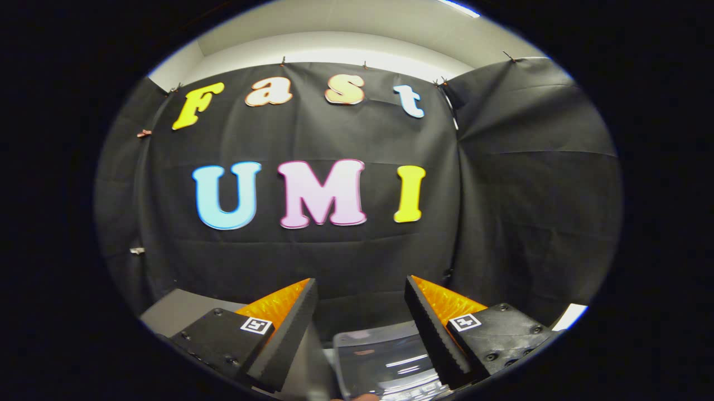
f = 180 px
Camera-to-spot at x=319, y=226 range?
roughly 83cm
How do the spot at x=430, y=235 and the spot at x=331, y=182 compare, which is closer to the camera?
the spot at x=331, y=182
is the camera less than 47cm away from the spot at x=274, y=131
no
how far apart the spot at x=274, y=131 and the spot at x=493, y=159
roughly 108cm
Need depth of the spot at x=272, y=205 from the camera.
roughly 76cm
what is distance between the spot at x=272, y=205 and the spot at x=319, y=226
roughly 25cm
